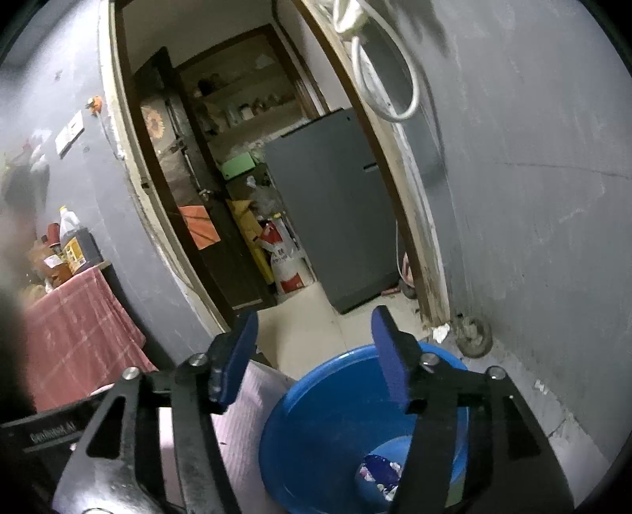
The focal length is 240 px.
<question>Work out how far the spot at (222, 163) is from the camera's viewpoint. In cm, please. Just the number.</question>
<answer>166.3</answer>
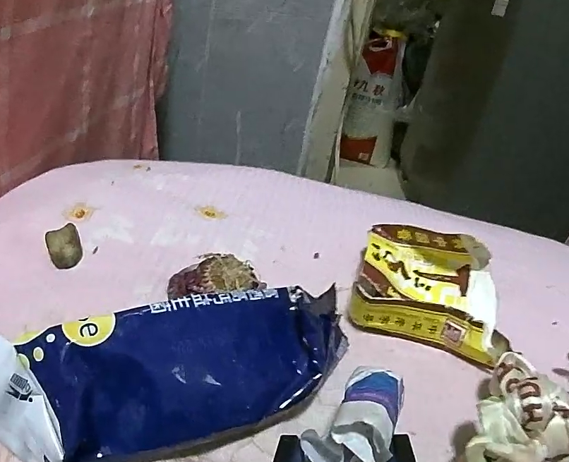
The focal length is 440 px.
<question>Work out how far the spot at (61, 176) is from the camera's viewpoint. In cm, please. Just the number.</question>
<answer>24.6</answer>
